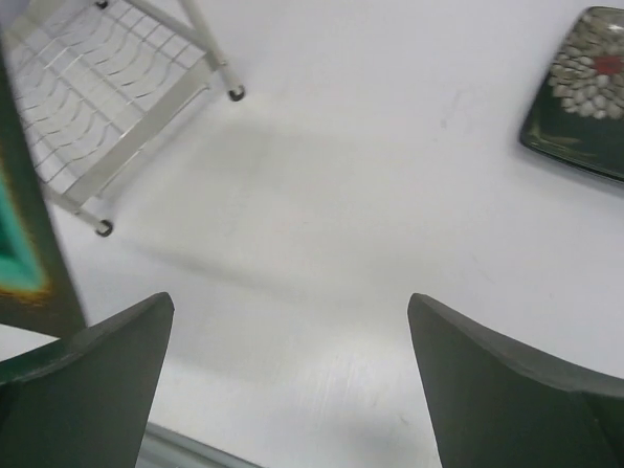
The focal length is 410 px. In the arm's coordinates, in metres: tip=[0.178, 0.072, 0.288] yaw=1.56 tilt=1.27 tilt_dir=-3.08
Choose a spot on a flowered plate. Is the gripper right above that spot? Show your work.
Flowered plate: at (574, 125)
Where the gripper would land: (354, 377)
Offset right in the picture ≈ 0.246 m
Offset up in the picture ≈ 0.250 m
Picture right, in the arm's axes = (cos(yaw), sin(yaw)) = (cos(1.56), sin(1.56)) = (0.011, 1.000)
Picture up, in the arm's axes = (-sin(yaw), cos(yaw)) = (-1.000, 0.011)
Move = offset right × picture right + offset up × picture up = 0.246 × (0.011, 1.000) + 0.250 × (-1.000, 0.011) = (-0.247, 0.249) m
Target = tip + move = (0.178, 0.072) + (-0.247, 0.249) = (-0.069, 0.321) m
Length of the move = √((-0.247)² + 0.249²) = 0.351 m
Lined up (within 0.02 m)? 0.351 ≥ 0.02, so no
